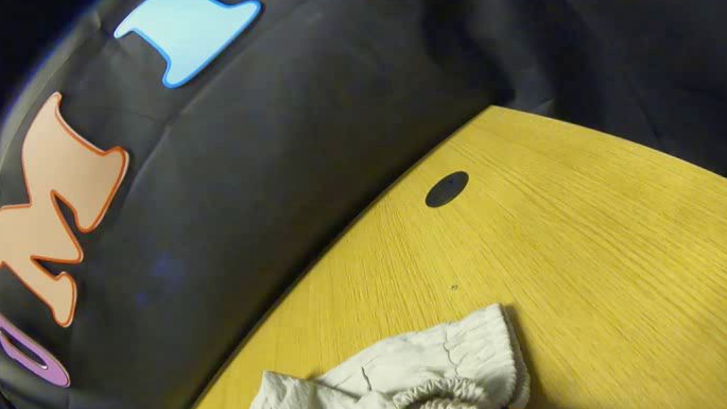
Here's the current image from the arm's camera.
Could you tell me how far apart pixel x=702, y=393 and pixel x=421, y=206 really are, in centimeters? No need to be exact.
roughly 29 centimetres
Along the camera's depth axis, how much farther is pixel x=662, y=187 than pixel x=682, y=209, in centimeters? No need to be exact.
2 centimetres more distance.
Which is farther away in this picture, pixel x=702, y=393 or pixel x=611, y=393?
Pixel x=611, y=393 is the more distant one.
Depth reading at pixel x=376, y=309, in centimeters? No need to be exact.
About 27 centimetres from the camera.
If you measured from the camera, would pixel x=479, y=347 or pixel x=421, y=206 be closer?
pixel x=479, y=347
Calculate the distance from pixel x=376, y=309 to pixel x=479, y=347. Measure in centimeters. No need to be exact.
approx 13 centimetres
Please give distance of pixel x=682, y=209 from pixel x=611, y=393. Measure in centimeters. No need to be exact.
Roughly 13 centimetres in a straight line.
